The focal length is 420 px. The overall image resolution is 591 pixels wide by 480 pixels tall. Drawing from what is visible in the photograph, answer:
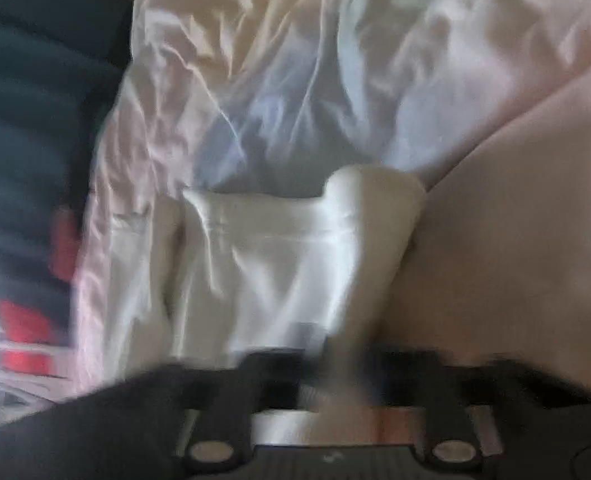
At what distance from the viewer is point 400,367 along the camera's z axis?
0.303 feet

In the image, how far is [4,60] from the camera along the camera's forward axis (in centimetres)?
126.1

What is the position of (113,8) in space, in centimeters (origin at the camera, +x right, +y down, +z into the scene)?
(-79.3, -96.9, 144.2)

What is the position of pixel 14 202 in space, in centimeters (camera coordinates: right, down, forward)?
(-115.0, -14.9, 141.0)

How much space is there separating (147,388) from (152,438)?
20 mm

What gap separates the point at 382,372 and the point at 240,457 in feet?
0.15

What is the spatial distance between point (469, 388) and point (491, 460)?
2.8 centimetres

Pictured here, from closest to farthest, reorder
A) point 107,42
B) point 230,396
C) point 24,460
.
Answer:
point 24,460
point 230,396
point 107,42

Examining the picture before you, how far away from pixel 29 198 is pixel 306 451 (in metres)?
1.77

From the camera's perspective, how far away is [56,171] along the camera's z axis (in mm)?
1467

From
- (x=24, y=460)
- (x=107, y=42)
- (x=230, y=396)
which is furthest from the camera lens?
(x=107, y=42)

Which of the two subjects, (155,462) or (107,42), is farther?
(107,42)

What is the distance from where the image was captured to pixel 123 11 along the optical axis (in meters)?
1.46

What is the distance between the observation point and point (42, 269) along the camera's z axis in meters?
1.50

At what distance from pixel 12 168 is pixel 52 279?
48.1 cm

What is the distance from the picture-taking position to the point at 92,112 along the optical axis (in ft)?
4.87

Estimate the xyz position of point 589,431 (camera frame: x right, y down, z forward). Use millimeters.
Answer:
(48, 32, 51)

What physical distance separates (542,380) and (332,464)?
5.1 centimetres

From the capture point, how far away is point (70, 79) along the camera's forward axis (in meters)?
1.42

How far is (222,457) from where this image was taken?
0.06 meters

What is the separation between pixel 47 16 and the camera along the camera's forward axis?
1310mm

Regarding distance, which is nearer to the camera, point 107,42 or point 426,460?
point 426,460

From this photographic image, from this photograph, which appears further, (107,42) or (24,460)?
(107,42)
